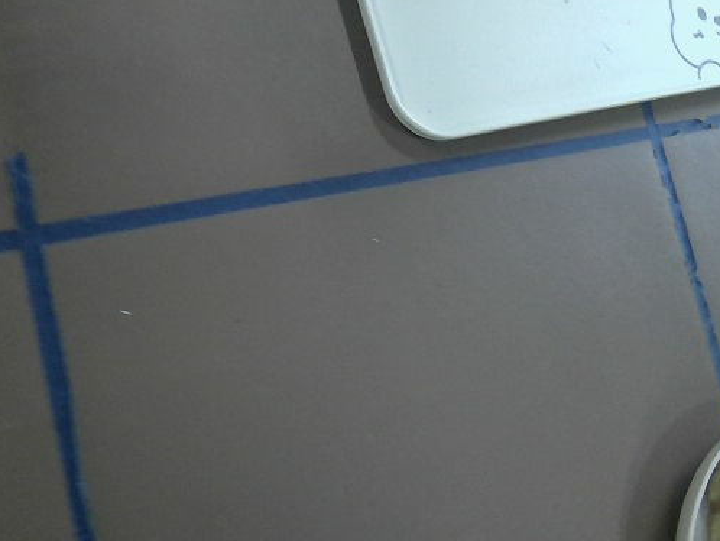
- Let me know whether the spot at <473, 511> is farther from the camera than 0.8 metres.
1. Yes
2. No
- 2
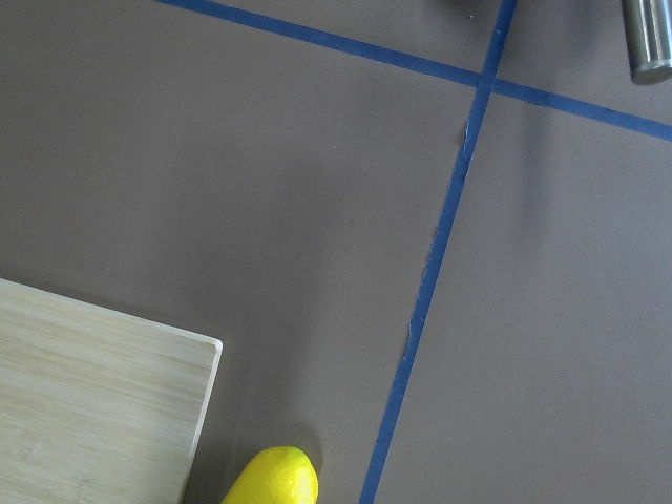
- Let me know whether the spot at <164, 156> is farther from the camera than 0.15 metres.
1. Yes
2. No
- 1
